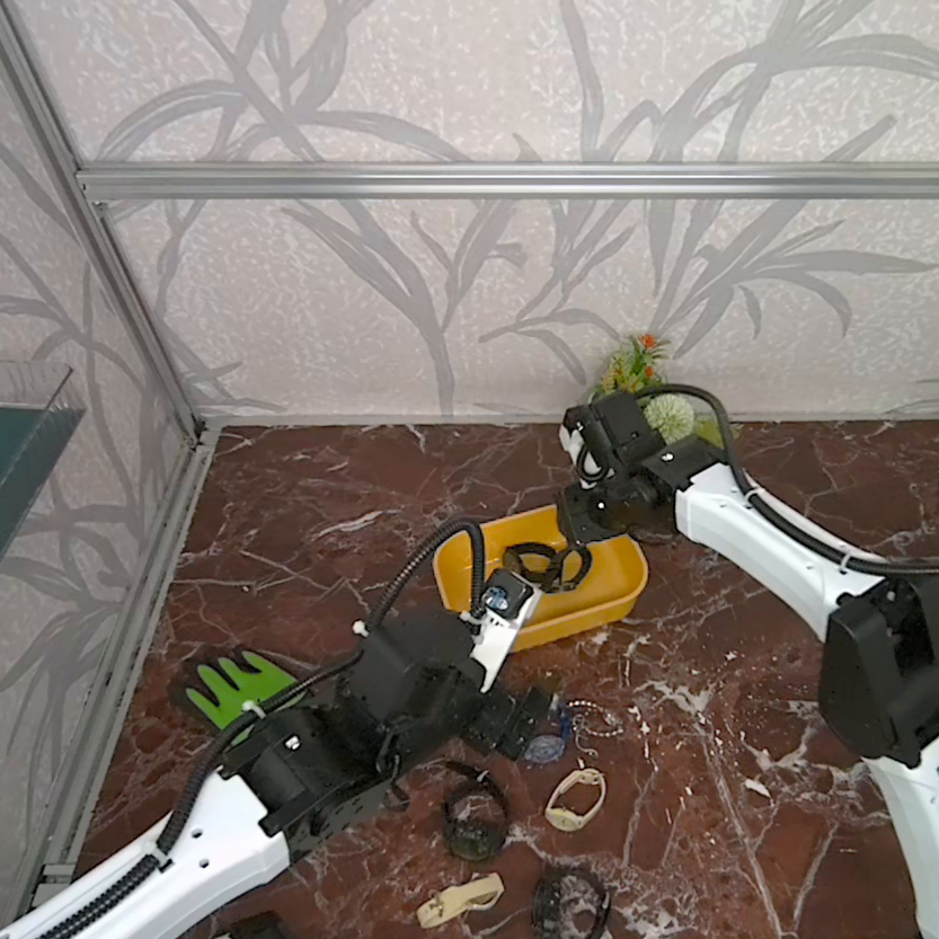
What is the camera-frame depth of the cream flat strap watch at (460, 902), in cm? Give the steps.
Edges: (417, 919), (504, 884)
True size ≈ 8.8 cm
Apparent size = √((504 - 417)² + (919 - 884)²) = 94 px
Focal length ≈ 830 px
Depth = focal length · true size / apparent size = 830 · 8.8 / 94 = 77.7 cm
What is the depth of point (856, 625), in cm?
56.5
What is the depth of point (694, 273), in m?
1.089
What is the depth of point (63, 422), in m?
0.762
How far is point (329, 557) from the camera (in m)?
1.086
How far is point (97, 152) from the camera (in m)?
0.948
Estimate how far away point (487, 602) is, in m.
0.613
